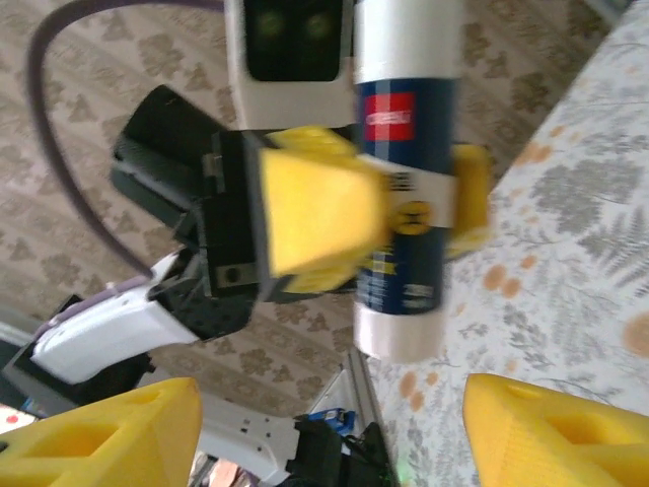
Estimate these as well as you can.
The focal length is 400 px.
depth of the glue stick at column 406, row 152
It's 0.090m away.
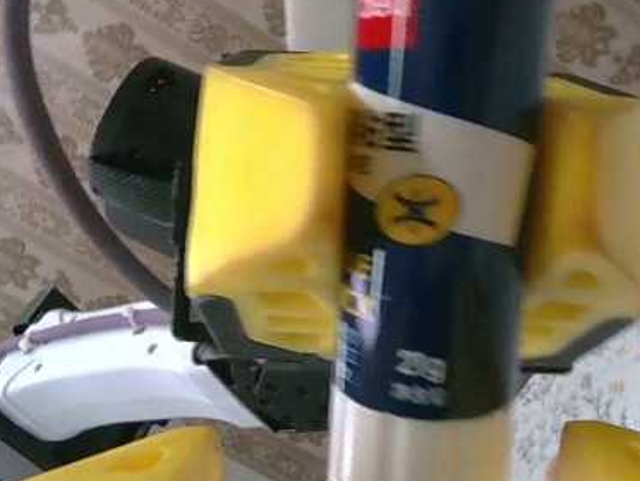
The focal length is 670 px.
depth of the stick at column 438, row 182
It's 0.074m away.
